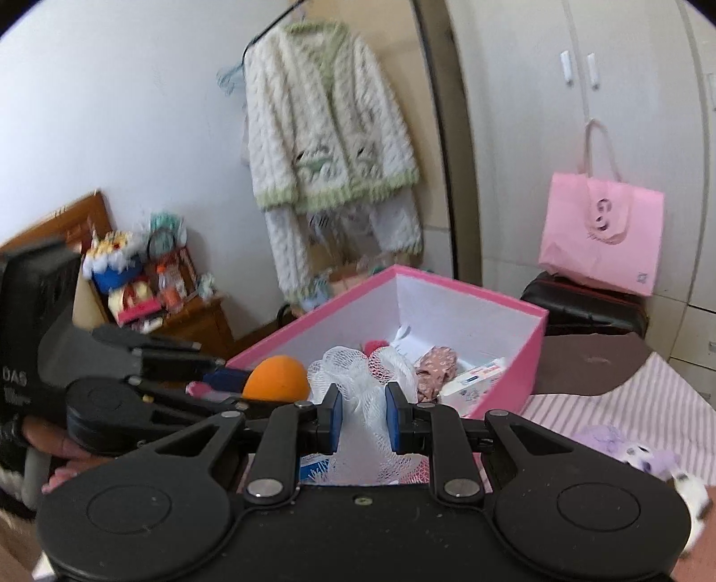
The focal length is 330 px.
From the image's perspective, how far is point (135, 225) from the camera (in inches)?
44.34

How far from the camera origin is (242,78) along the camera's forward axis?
40.39 inches

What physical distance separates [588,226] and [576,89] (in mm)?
368

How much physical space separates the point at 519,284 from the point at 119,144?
63.89 inches

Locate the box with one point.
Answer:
(533,331)

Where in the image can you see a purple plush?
(627,448)

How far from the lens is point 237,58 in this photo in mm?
1112

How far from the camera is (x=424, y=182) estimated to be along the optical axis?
1165 mm

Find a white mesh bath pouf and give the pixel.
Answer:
(358, 372)

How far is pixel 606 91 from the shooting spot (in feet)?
1.68

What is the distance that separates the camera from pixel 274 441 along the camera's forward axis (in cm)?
7.5

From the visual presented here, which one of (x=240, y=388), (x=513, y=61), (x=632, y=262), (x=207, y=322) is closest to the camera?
(x=240, y=388)

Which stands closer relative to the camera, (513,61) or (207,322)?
(513,61)

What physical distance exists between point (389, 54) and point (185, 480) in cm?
132.2

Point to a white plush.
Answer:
(694, 493)

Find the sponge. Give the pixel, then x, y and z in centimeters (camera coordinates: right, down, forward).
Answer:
[278, 378], at (-5.5, 4.1, 21.0)

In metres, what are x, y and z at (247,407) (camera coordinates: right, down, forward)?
(-0.063, 0.050, 0.172)

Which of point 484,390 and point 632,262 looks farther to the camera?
point 632,262

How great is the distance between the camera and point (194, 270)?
127.2cm

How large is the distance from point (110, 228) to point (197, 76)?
0.76 m

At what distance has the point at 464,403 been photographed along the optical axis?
32.2 centimetres

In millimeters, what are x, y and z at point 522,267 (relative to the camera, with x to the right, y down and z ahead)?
(498, -153, 952)
